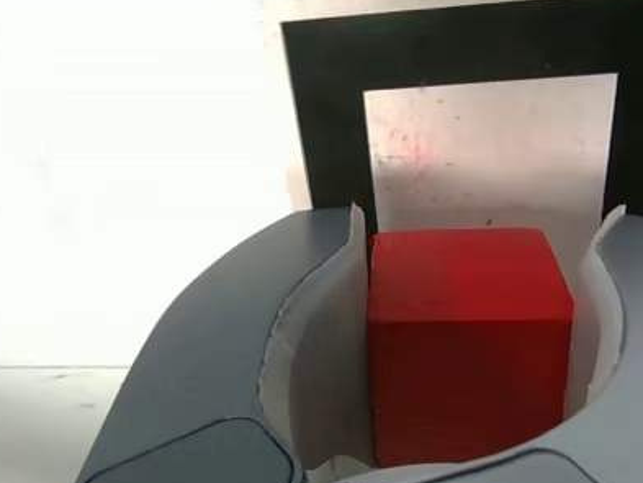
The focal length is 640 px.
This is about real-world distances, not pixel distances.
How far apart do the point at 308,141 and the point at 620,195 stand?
8.4cm

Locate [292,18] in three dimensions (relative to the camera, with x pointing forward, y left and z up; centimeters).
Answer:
(15.4, 0.7, 5.2)

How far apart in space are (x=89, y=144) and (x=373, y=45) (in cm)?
8.3

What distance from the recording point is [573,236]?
0.568 feet

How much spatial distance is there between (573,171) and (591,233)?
0.79 inches

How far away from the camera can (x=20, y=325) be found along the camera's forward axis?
0.223 metres

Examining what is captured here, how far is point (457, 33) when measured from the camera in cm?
15.0

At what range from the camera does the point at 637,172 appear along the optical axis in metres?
0.161

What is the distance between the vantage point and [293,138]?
0.171 metres

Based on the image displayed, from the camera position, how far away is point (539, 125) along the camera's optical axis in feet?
0.519

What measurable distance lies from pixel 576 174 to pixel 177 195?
11.0 cm

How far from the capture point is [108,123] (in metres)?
0.177

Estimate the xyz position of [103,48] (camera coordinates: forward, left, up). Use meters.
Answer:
(0.165, 0.054, 0.048)

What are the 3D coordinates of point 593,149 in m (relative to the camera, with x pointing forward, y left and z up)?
(0.159, -0.069, 0.023)

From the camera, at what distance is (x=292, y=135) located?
0.558ft

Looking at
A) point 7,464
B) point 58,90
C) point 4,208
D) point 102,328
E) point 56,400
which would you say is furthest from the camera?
point 7,464

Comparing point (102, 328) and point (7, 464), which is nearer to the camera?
point (102, 328)

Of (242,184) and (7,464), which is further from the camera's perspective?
(7,464)

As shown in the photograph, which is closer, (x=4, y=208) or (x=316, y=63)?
(x=316, y=63)

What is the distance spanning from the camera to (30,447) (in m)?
0.261

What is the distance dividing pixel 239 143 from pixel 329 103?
0.027 m

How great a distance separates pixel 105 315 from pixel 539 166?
14.4 centimetres

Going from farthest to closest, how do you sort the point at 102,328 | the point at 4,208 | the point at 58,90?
the point at 102,328, the point at 4,208, the point at 58,90
